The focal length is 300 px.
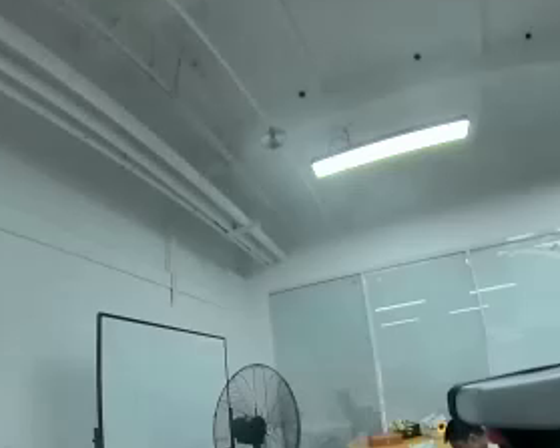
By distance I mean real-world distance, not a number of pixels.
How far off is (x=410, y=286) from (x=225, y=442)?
222.7 cm

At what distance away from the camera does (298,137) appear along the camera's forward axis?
3185 millimetres

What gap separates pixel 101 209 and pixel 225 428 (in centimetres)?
167.8

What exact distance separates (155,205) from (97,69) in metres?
1.160

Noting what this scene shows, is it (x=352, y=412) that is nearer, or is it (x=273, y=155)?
(x=352, y=412)

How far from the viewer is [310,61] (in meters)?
2.569

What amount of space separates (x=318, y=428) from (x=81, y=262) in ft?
8.338

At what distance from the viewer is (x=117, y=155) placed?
5.782 feet

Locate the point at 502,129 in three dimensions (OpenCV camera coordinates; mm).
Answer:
(2387, -1162, 3085)

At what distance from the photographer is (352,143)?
3294mm

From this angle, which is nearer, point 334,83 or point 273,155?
point 334,83

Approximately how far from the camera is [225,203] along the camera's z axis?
2.401 m

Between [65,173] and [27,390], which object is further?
[65,173]

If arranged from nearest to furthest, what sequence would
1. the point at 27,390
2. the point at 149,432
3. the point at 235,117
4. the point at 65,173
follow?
1. the point at 27,390
2. the point at 149,432
3. the point at 65,173
4. the point at 235,117

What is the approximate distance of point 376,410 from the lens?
7.804 feet

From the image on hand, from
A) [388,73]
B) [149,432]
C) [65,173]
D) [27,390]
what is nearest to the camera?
[27,390]

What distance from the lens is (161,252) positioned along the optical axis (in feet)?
7.776

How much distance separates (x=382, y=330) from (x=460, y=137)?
177.2 centimetres

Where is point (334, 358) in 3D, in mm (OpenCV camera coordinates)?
(560, 1289, 2756)

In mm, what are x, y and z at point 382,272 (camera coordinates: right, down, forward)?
(1030, 446, 2985)

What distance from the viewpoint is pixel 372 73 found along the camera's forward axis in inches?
105.45

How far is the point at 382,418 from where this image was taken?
232.2 centimetres

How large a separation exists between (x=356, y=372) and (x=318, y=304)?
31.74 inches
